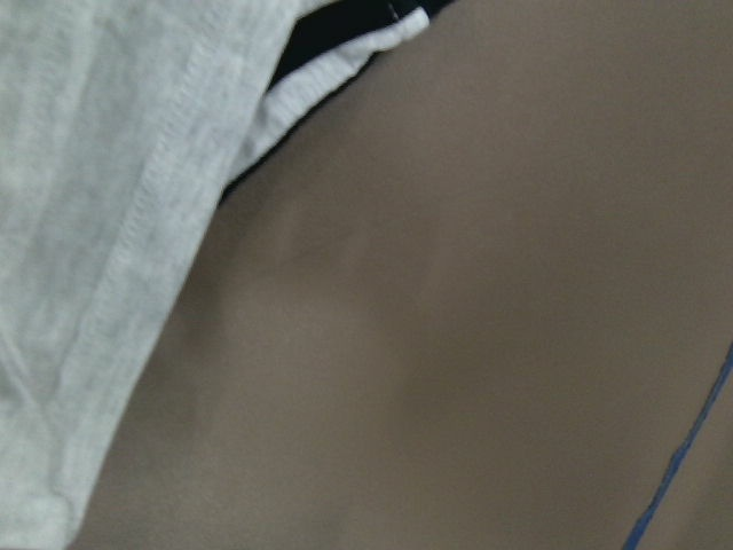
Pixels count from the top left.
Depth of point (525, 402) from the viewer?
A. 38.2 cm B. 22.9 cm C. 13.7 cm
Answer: B.
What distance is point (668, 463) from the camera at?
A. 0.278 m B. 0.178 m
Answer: A.
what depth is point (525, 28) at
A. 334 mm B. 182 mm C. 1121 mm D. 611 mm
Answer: B.
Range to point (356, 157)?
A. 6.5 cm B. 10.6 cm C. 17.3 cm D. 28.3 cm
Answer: C.
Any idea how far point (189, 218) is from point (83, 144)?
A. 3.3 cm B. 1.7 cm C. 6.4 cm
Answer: A.
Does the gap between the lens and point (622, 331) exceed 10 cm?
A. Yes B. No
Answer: A.
